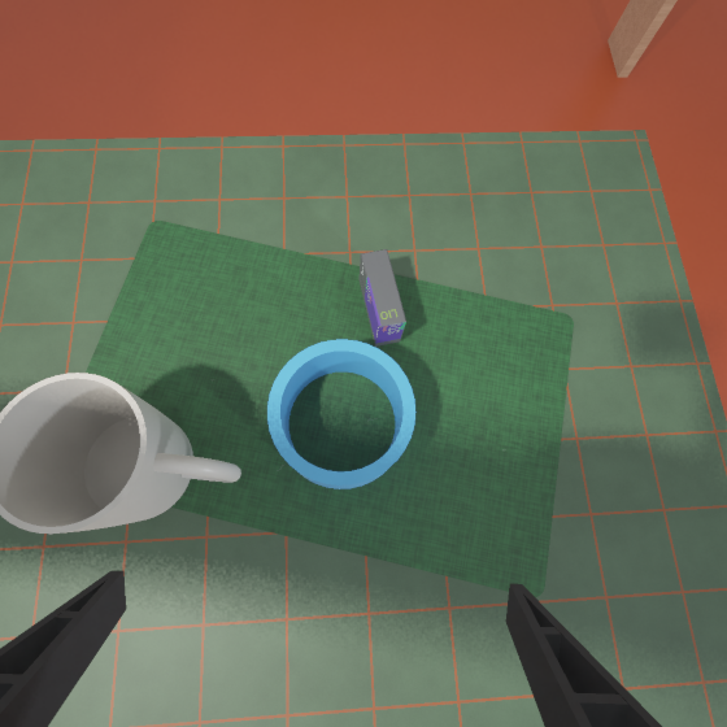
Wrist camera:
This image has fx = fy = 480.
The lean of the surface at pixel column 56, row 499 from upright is 3 degrees.
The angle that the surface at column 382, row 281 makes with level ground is 0 degrees.
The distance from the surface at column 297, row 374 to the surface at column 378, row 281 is 8.5 cm.
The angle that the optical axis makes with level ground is 73 degrees.
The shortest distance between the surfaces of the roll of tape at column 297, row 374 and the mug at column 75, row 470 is 2.4 cm.
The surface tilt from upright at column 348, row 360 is 0 degrees.
